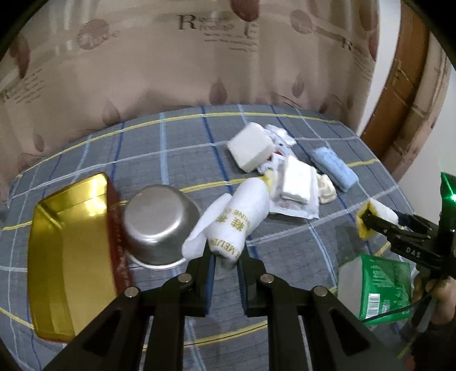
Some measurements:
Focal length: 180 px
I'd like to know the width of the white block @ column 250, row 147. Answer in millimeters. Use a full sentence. The width across the white block @ column 250, row 147 works out to 73 millimeters.
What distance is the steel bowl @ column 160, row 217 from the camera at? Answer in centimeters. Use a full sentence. The steel bowl @ column 160, row 217 sits 20.0 centimeters from the camera.
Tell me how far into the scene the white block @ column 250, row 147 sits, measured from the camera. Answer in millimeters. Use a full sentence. From the viewpoint of this photo, the white block @ column 250, row 147 is 292 millimeters away.
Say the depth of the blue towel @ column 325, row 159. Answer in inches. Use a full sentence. The camera is separated from the blue towel @ column 325, row 159 by 12.2 inches.
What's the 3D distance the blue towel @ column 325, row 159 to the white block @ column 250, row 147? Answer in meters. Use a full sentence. The distance from the blue towel @ column 325, row 159 to the white block @ column 250, row 147 is 0.162 meters.
